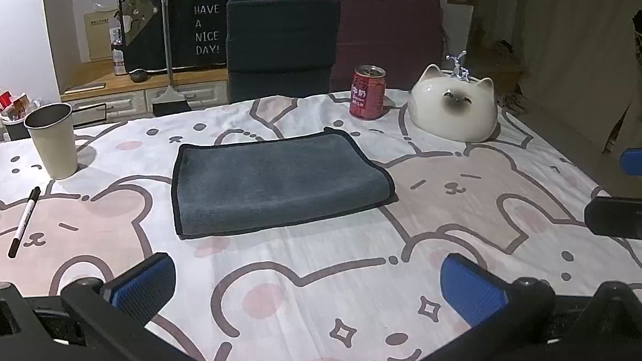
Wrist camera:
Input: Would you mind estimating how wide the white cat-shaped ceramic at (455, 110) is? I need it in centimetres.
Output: About 11.2 centimetres, judging by the image.
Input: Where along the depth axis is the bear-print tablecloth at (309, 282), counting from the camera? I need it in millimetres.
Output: Estimated at 433 millimetres.
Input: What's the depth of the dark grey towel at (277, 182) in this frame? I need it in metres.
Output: About 0.563 metres.
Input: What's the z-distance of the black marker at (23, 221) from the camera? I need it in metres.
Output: Looks like 0.460 metres.
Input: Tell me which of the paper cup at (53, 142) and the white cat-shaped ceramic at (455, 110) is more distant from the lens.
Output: Farther: the white cat-shaped ceramic
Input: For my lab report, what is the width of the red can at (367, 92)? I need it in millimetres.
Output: 64 millimetres or so.
